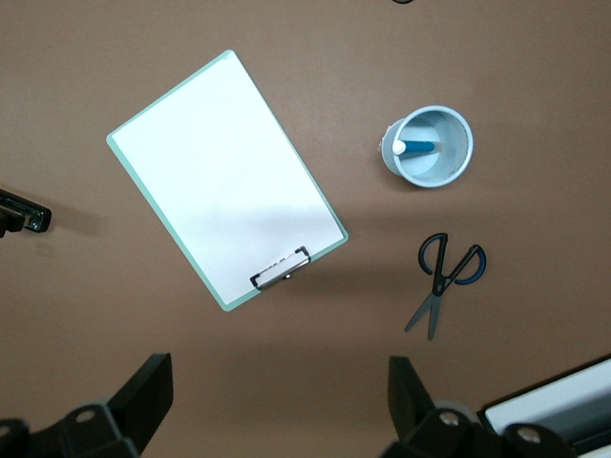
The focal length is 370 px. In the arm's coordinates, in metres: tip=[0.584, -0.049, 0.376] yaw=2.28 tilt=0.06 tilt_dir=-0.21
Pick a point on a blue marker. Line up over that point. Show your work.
Blue marker: at (416, 148)
Where the gripper would land: (310, 232)
Offset right in the image ~ 0.137 m
Offset up in the image ~ 0.113 m
Image right, in the arm's axes = (cos(yaw), sin(yaw)) = (cos(2.28), sin(2.28)) = (-0.651, 0.759)
Image up, in the arm's axes = (-sin(yaw), cos(yaw)) = (-0.759, -0.651)
Move = offset right * image right + offset up * image up = 0.137 * (-0.651, 0.759) + 0.113 * (-0.759, -0.651) = (-0.175, 0.030) m
Goal = tip + move = (0.584, -0.049) + (-0.175, 0.030) = (0.409, -0.019) m
Length of the move = sqrt((-0.175)**2 + 0.030**2) = 0.178 m
Lined up before moving (within 0.02 m)? 0.178 >= 0.02, so no
